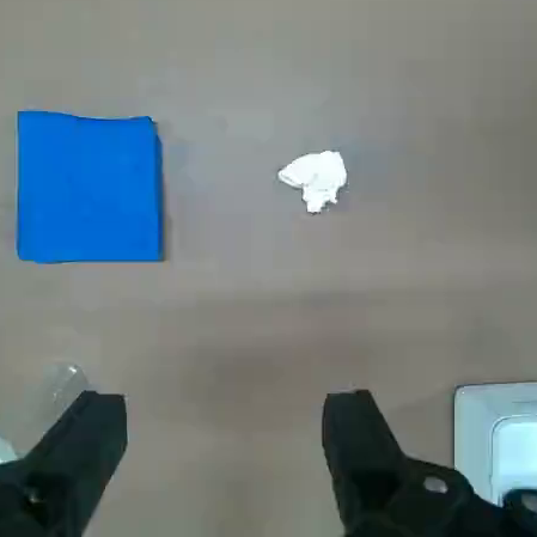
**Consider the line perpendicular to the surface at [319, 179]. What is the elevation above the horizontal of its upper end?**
~88°

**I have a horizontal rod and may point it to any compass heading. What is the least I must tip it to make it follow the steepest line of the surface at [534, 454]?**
~5°

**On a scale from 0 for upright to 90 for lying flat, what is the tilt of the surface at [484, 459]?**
~4°

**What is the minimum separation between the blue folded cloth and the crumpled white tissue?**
~15cm

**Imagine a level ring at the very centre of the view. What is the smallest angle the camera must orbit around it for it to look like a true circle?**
~8°

